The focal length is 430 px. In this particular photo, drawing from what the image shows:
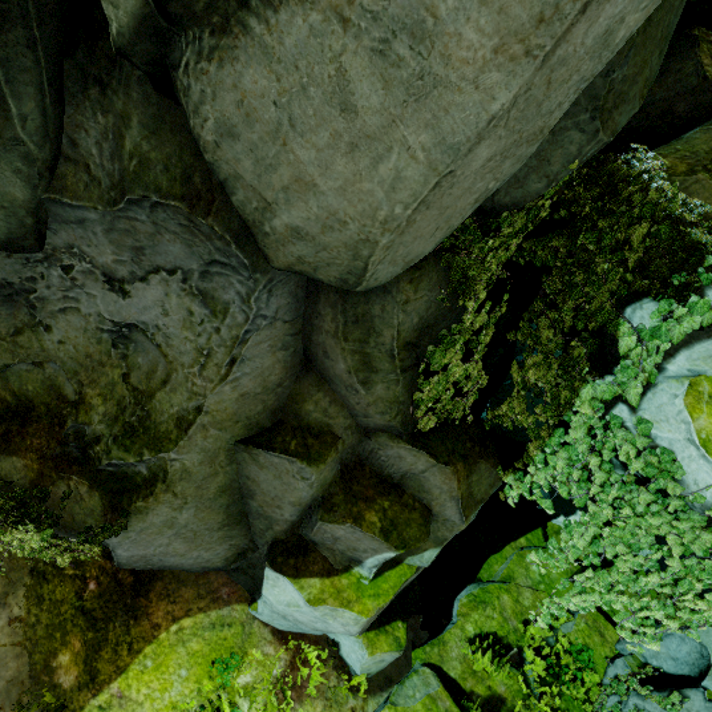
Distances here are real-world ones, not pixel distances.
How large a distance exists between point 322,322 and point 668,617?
539 centimetres

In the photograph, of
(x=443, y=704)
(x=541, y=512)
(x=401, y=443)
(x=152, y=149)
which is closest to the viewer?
(x=152, y=149)

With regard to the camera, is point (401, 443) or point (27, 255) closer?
point (27, 255)

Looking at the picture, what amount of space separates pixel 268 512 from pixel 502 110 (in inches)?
224

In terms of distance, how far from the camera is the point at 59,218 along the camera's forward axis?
13.2ft

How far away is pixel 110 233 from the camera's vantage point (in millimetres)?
4095

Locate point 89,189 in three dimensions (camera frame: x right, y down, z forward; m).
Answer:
(-2.35, -1.46, 3.80)

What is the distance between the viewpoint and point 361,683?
7815mm

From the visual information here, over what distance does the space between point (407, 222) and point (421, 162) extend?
54 cm

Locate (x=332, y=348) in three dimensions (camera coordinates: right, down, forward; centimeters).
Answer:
(-29, -8, 525)

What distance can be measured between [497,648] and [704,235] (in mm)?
9339

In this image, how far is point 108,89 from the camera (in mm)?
3488

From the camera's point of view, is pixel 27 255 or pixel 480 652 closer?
pixel 27 255

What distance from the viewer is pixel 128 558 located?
6.21m

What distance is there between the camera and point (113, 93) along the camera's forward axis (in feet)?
11.4

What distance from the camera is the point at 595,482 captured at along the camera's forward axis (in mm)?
4944

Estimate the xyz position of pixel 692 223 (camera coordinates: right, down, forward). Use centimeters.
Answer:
(362, -141, 460)

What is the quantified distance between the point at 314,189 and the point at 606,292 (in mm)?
3533

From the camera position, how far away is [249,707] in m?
6.99

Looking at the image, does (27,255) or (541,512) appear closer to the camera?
(27,255)

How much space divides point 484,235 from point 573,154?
4.09ft

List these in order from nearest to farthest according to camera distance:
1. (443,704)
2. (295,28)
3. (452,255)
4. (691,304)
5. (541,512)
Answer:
(295,28), (691,304), (452,255), (443,704), (541,512)

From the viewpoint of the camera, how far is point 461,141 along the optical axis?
2856mm
